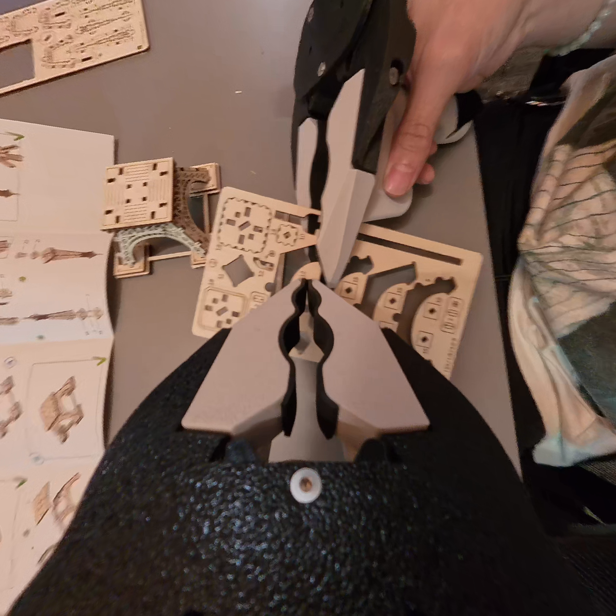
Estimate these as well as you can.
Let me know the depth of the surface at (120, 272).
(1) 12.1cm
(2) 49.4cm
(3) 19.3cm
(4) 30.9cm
3

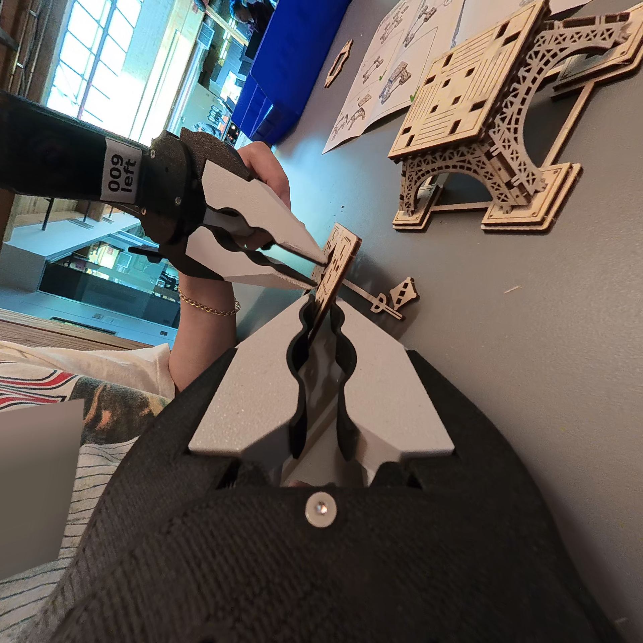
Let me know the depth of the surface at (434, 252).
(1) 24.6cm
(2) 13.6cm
2

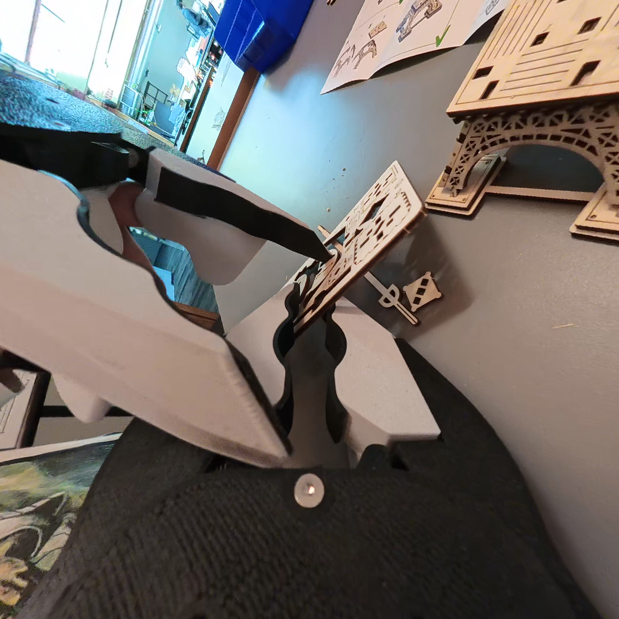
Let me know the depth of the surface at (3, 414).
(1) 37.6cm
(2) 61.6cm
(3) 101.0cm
1

